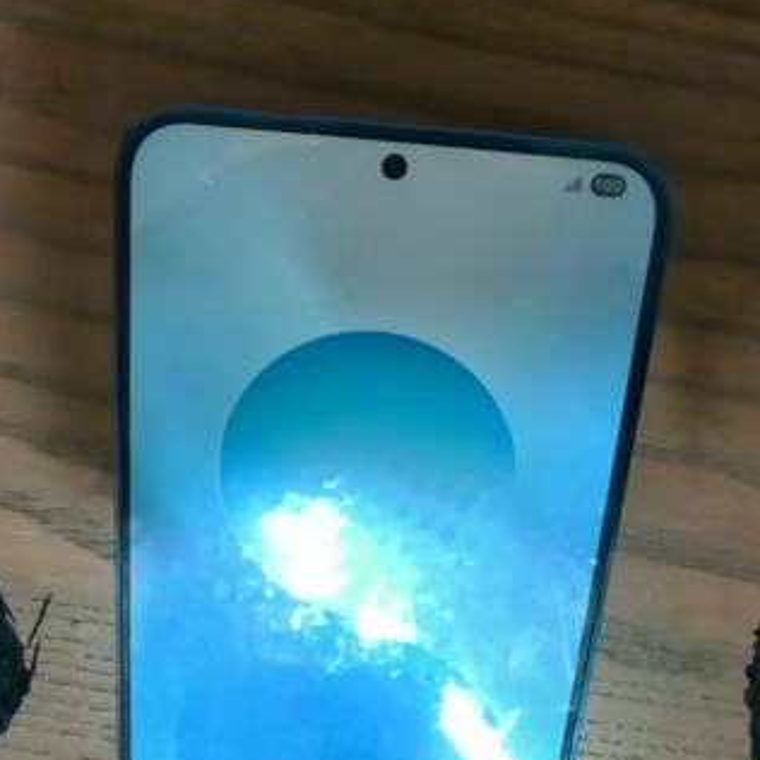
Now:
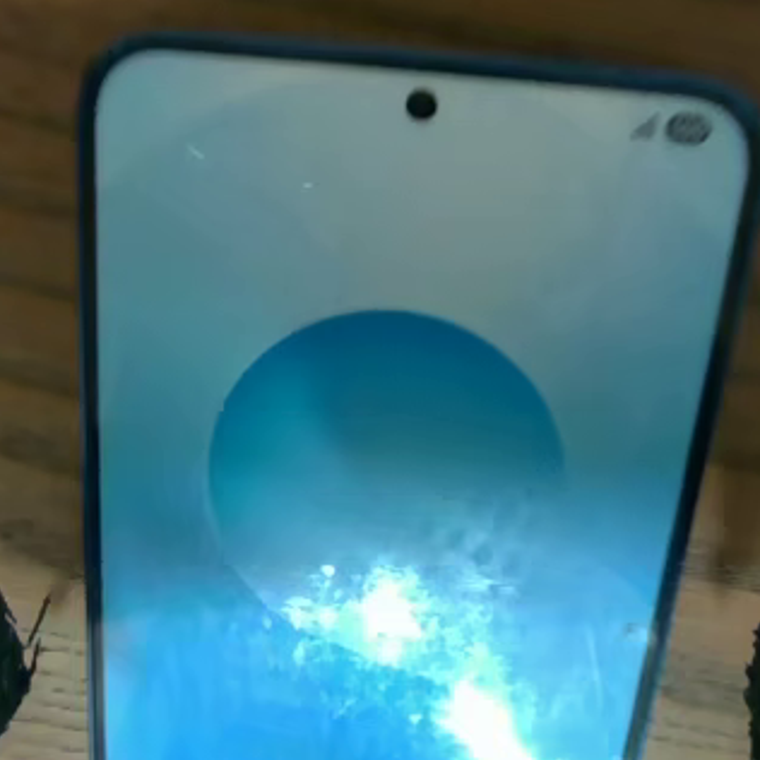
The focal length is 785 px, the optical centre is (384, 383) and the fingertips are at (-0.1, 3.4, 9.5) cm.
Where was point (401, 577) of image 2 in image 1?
[382, 553]
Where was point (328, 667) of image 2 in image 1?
[320, 630]
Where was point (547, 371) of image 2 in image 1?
[498, 381]
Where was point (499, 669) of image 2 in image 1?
[464, 631]
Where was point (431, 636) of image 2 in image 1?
[407, 603]
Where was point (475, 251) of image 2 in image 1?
[439, 283]
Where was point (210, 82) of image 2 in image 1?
[226, 148]
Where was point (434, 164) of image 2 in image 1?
[404, 214]
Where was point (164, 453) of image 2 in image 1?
[185, 448]
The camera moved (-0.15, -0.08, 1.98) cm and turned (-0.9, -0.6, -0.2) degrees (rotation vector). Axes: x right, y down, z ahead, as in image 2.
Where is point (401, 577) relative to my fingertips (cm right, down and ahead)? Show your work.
Match in image 1: (382, 553)
Lens distortion: small
With the camera's turn undone = (382, 553) rotated by (0.9, 0.6, 0.2) degrees = (390, 540)
Parallax in y = 540 − 577 = -37 px
Pixels from centre = 540 − 383 = 157 px
Depth = (focal length × move down − pixels from centre × move ahead) ÷ parallax = (785 × (-0.08) − 157 × 1.98) ÷ (-37) = (-62.8 − 310.86) ÷ (-37) = -373.66 ÷ (-37) = 10.1 cm
Right of the camera = (x − centre x) × depth ÷ focal length = (401 − 384) × 10.1 ÷ 785 = 0.2 cm
Down from the camera = (y − centre y) × depth ÷ focal length = (577 − 383) × 10.1 ÷ 785 = 2.5 cm
Offset = (right, down, depth) − fingertips = (0.2, 2.5, 10.1) − (-0.1, 3.4, 9.5) = (0.3, -0.9, 0.6) cm
Between the fingers? maybe
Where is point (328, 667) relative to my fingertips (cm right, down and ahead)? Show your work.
Match in image 1: (320, 630)
Lens distortion: small
With the camera's turn undone = (320, 630) rotated by (0.9, 0.6, 0.2) degrees = (328, 616)
Parallax in y = 616 − 667 = -51 px
Pixels from centre = 616 − 383 = 233 px
Depth = (focal length × move down − pixels from centre × move ahead) ÷ parallax = (785 × (-0.08) − 233 × 1.98) ÷ (-51) = (-62.8 − 461.34) ÷ (-51) = -524.14 ÷ (-51) = 10.3 cm
Right of the camera = (x − centre x) × depth ÷ focal length = (328 − 384) × 10.3 ÷ 785 = -0.7 cm
Down from the camera = (y − centre y) × depth ÷ focal length = (667 − 383) × 10.3 ÷ 785 = 3.7 cm
Offset = (right, down, depth) − fingertips = (-0.7, 3.7, 10.3) − (-0.1, 3.4, 9.5) = (-0.6, 0.3, 0.8) cm
Between the fingers? maybe
